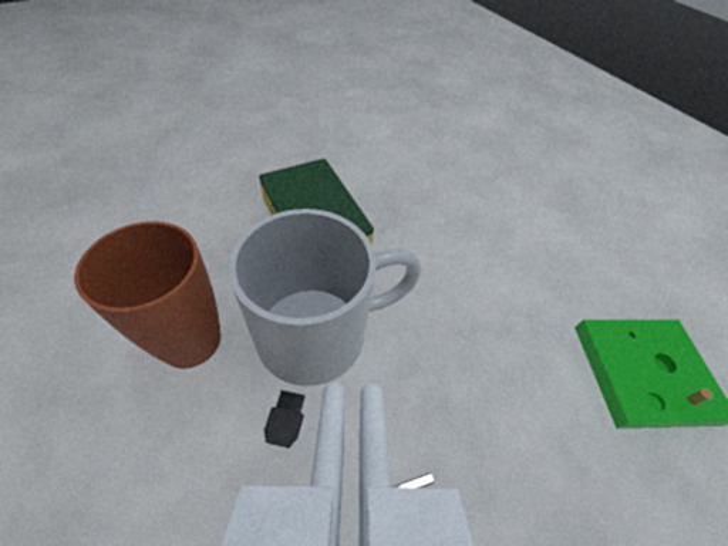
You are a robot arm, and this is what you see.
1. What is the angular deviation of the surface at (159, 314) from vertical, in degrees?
1
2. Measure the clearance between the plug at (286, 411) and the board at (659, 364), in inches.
8
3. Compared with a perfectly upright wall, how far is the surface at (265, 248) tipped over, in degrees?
0
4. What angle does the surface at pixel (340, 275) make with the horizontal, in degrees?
90
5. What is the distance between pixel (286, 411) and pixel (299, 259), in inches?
4
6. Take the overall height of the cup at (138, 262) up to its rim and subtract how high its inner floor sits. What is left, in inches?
3
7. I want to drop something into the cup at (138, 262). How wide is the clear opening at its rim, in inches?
2
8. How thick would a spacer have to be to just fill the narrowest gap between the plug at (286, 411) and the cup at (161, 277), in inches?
2
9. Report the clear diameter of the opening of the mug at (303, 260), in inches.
3
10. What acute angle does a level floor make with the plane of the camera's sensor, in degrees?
37
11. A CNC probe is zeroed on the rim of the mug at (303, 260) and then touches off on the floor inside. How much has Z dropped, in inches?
3
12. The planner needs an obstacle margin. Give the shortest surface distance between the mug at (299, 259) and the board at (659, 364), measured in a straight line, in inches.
5
